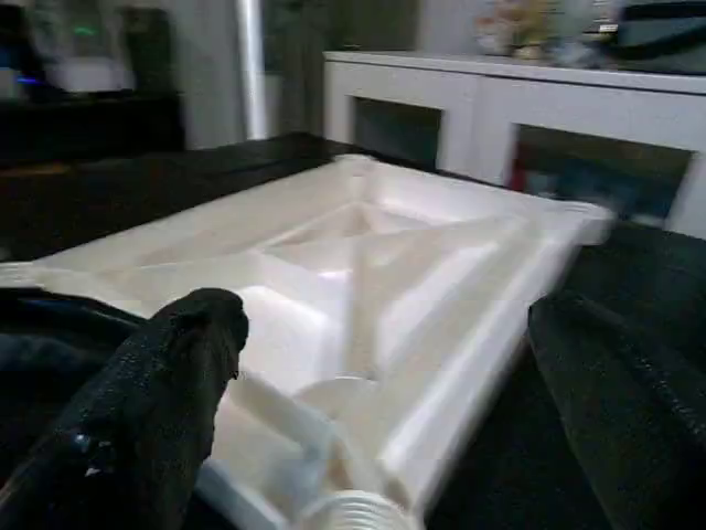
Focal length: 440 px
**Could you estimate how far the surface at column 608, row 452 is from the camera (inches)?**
2.9 inches

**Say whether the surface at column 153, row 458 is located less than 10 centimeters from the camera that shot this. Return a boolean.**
true

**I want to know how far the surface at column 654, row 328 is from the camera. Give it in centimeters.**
39.7 centimeters

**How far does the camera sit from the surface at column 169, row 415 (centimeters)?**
6.7 centimeters

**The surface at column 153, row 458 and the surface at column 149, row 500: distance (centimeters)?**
0.6 centimeters

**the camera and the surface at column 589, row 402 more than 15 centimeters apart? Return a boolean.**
false

